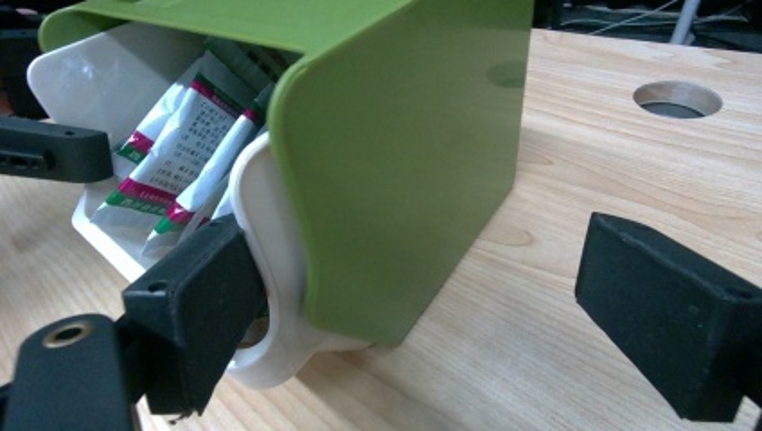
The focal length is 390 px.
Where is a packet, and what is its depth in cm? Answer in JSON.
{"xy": [200, 123], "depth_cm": 16.2}
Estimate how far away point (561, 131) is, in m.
0.26
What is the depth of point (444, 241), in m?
0.17
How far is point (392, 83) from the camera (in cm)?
10.0
